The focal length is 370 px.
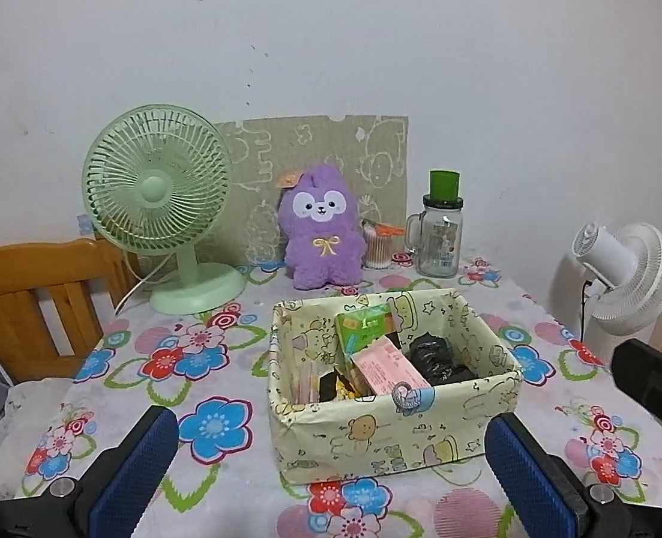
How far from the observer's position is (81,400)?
360mm

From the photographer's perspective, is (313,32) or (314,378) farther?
(313,32)

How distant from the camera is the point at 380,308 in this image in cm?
35.4

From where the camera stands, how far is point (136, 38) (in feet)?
1.738

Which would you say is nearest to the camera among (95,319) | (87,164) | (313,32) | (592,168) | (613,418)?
(613,418)

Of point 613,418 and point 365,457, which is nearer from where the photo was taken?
point 365,457

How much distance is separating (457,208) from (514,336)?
0.793 ft

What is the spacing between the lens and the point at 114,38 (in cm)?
51.8

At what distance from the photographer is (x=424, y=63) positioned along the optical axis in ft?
2.082

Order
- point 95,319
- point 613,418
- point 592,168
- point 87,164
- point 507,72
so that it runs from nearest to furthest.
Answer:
1. point 613,418
2. point 87,164
3. point 507,72
4. point 95,319
5. point 592,168

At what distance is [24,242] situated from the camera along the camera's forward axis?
0.622 m

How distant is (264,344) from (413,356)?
8.17 inches

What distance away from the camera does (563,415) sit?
0.318m

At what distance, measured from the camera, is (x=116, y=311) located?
67.2 cm

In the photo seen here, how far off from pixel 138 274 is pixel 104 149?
344 millimetres

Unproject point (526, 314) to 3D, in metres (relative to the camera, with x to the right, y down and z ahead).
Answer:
(0.306, 0.065, 0.519)

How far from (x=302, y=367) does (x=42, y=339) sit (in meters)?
0.747

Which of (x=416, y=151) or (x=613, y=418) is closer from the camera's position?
(x=613, y=418)

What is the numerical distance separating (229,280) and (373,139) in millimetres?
378

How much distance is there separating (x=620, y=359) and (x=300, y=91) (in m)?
0.661

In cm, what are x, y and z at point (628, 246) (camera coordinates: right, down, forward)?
(71.8, -7.5, 68.2)

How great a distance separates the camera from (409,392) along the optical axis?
0.239 m

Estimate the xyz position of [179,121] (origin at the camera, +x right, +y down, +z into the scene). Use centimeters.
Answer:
(-19.5, -19.6, 42.8)
